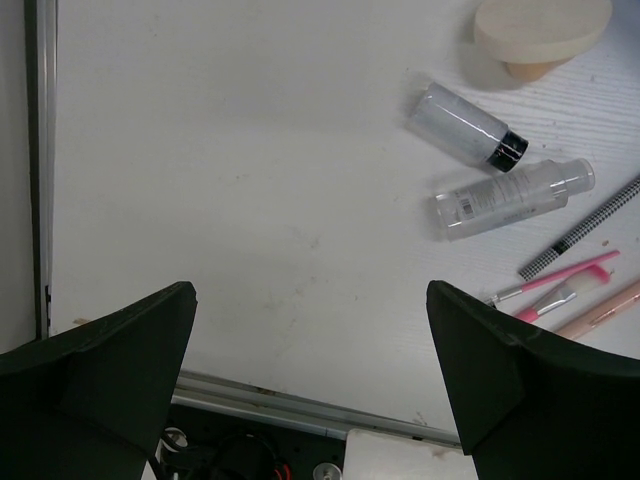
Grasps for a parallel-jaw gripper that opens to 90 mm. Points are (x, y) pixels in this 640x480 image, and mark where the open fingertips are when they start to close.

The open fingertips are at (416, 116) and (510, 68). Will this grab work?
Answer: No

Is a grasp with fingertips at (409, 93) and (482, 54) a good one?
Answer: No

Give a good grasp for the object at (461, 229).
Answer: [[424, 188], [530, 147]]

